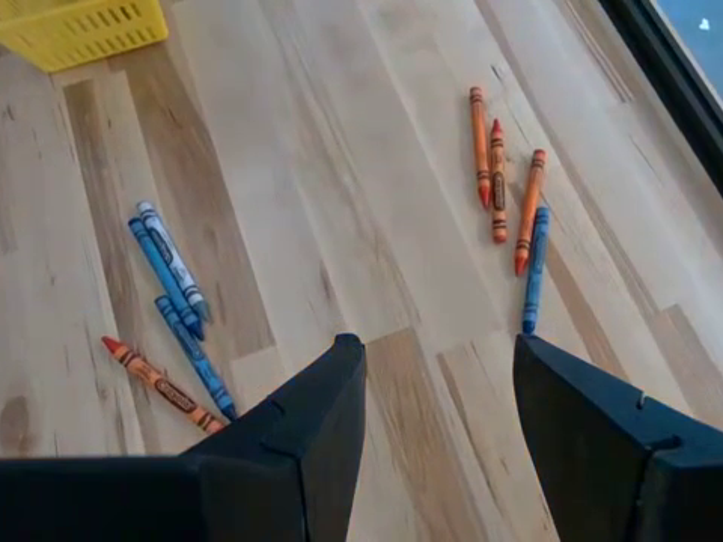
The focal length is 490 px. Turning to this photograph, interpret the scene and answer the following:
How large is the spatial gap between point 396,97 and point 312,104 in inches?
2.39

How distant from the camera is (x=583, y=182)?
327 millimetres

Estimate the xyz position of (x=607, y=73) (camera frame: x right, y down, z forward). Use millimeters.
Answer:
(186, -150, 353)

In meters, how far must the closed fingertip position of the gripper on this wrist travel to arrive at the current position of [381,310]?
0.199

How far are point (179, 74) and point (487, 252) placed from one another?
0.254 metres

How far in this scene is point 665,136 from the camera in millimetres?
335

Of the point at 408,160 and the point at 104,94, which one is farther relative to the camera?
the point at 104,94

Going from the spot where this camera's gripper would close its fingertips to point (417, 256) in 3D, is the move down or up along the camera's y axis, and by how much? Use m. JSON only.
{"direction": "up", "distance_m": 0.028}

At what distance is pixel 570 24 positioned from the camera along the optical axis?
0.366 meters

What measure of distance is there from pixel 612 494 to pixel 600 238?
0.286 m

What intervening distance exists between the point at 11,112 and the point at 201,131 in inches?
5.24

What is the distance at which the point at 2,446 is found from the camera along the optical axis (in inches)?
11.50

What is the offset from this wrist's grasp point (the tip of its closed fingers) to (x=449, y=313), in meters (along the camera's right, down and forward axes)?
(0.037, 0.009, 0.197)

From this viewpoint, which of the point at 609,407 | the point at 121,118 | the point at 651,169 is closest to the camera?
the point at 609,407

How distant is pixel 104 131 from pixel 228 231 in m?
0.117

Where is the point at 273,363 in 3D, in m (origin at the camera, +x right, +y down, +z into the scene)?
(-0.052, 0.056, 0.300)

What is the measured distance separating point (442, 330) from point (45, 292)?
0.813 ft

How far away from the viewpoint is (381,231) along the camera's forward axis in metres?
0.322

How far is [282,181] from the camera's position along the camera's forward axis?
33.5cm

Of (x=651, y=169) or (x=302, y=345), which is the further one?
(x=651, y=169)

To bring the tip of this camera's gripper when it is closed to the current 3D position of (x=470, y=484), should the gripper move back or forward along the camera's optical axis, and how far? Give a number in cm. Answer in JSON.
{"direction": "forward", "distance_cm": 16.7}

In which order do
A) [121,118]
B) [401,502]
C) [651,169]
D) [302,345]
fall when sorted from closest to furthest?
[401,502] → [302,345] → [651,169] → [121,118]

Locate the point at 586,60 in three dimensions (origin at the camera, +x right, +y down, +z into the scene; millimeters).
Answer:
(171, -160, 356)

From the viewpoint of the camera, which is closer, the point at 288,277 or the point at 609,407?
the point at 609,407

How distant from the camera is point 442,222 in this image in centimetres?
32.2

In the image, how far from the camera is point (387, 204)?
328 mm

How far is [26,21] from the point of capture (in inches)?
12.34
